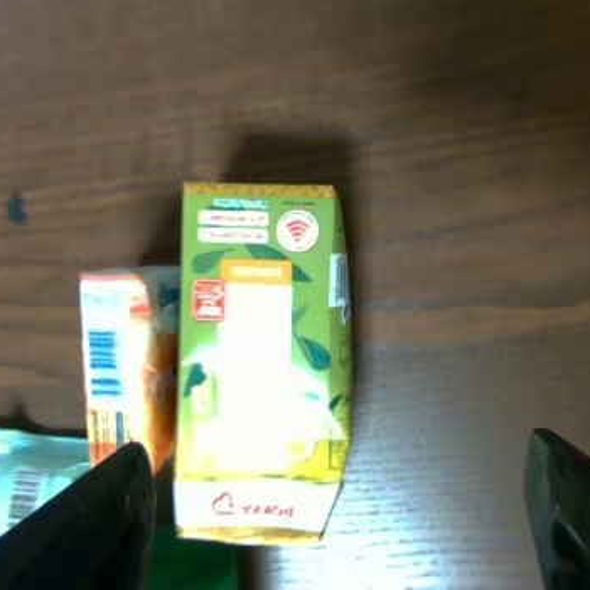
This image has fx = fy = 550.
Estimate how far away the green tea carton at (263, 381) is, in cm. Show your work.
True span ~ 13.1 cm
Edge pixels: (258, 543), (270, 186)
Apparent span = sqrt((270 - 258)**2 + (543 - 186)**2) = 357 px
Distance = focal length * true span / apparent span = 550 * 13.1 / 357 = 20.2 cm
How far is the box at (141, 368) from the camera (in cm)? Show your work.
True span ~ 3.2 cm
Edge pixels: (84, 367), (175, 370)
Apparent span = sqrt((175 - 84)**2 + (370 - 367)**2) = 91 px
Distance = focal length * true span / apparent span = 550 * 3.2 / 91 = 19.3 cm
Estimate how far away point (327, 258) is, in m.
0.193
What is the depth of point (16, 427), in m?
0.257
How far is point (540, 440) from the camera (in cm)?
9.0
